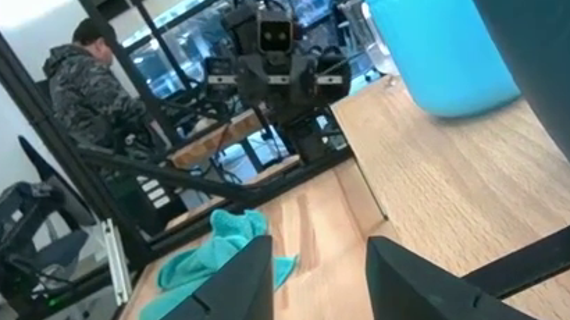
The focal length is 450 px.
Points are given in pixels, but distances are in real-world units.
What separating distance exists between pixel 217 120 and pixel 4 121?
2.518 meters

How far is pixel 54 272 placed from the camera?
876 mm

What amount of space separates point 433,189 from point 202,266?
43.2 centimetres

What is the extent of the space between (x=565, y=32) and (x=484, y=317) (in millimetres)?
99

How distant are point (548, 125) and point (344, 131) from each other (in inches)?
8.17

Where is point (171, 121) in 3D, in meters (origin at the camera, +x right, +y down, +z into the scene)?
(-0.510, -0.171, 2.052)

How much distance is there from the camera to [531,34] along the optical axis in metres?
0.138

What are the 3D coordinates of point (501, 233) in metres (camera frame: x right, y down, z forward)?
(0.076, 0.026, 0.156)

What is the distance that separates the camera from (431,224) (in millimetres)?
183

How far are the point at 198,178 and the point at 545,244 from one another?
680mm

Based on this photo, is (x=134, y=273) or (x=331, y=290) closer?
(x=331, y=290)

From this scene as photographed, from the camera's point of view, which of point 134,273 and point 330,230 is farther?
point 134,273

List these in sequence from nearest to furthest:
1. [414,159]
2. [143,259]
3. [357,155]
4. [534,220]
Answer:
[534,220] < [414,159] < [357,155] < [143,259]

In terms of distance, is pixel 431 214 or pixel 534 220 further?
pixel 431 214

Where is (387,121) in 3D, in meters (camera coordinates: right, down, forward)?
(0.074, -0.027, 0.328)

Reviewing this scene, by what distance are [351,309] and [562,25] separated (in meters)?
0.326

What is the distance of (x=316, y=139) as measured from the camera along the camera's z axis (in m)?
0.757

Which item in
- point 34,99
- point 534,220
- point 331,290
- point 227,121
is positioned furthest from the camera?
point 227,121

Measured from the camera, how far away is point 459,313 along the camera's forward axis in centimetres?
6.9

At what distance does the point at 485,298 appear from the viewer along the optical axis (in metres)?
0.075

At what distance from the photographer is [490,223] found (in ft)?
0.539

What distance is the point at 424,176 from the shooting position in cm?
22.3

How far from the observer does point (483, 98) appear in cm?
24.9
